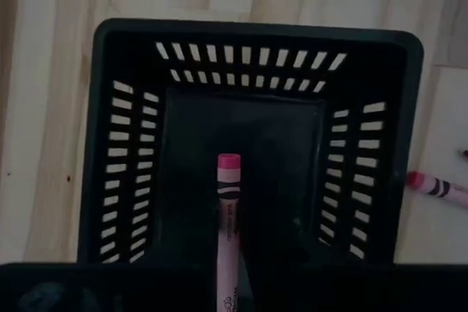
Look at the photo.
Which of the gripper's sides, right or left, faces the magenta crayon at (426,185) from the wrist camera's view?
right
What sign is the magenta crayon's horizontal offset from centre if rightward counts as positive, positive or negative?
positive
